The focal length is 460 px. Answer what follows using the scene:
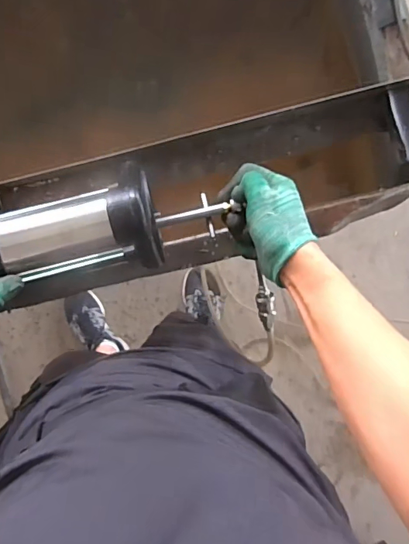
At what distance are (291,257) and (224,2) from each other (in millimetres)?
528

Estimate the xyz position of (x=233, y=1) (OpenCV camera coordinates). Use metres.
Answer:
(0.043, -0.457, 0.759)

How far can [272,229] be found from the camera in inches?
18.34

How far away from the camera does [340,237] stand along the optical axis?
1.392 m

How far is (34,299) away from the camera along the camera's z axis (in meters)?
0.563

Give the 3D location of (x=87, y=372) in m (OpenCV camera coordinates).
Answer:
(-0.119, 0.098, 0.451)

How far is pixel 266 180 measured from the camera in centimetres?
49.2

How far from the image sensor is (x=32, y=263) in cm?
49.5

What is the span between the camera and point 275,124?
1.853 ft

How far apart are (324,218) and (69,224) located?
1.047 feet

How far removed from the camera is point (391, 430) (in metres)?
0.386

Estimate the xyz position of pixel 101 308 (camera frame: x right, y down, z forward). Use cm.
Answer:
(-31.9, 10.4, 136.6)

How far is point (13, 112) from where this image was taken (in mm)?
694

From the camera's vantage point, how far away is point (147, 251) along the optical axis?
19.24 inches

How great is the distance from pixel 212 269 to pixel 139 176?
90.7cm
